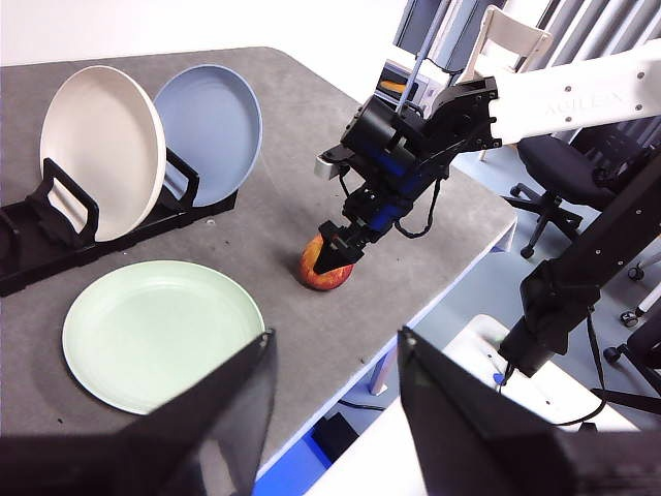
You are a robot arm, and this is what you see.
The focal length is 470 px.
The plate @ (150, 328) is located 45 cm from the end effector's fingertips.
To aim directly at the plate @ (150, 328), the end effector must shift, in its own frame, down.
